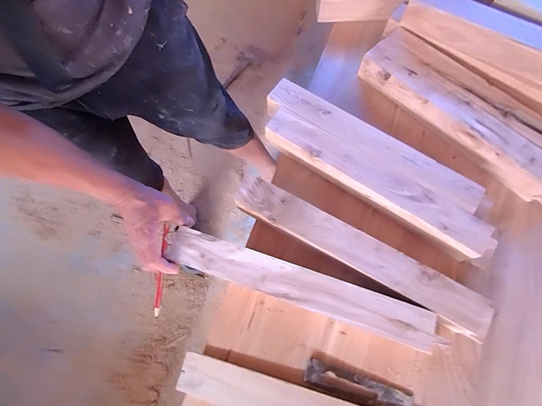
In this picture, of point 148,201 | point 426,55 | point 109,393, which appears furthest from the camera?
point 109,393

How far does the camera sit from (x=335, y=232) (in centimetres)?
47.2

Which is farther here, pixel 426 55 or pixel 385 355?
pixel 426 55

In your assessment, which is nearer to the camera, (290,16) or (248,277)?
(248,277)

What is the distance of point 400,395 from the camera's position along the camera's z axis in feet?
1.45

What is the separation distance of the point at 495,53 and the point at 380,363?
2.101 feet

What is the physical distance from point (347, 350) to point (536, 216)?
17.27 inches

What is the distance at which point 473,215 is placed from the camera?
48.2 cm

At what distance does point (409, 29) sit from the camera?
63.5 cm

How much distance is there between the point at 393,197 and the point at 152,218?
406 mm

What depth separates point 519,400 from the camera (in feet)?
1.46

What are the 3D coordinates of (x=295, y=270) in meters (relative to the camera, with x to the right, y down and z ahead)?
(0.040, 0.110, 0.453)

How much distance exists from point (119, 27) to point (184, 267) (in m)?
0.87

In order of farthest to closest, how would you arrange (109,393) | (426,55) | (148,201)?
(109,393), (426,55), (148,201)

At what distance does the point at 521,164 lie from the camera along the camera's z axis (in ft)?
1.68

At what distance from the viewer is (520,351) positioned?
46.5 centimetres

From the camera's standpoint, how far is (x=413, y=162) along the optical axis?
0.52 meters

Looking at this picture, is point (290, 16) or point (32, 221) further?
point (290, 16)

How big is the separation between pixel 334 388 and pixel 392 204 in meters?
0.32

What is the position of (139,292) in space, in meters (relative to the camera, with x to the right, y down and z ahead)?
(-0.504, 0.340, 1.075)

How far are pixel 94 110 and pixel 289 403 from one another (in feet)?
1.92

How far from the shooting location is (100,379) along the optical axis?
38.94 inches

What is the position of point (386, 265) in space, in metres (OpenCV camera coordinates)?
(0.187, 0.102, 0.457)
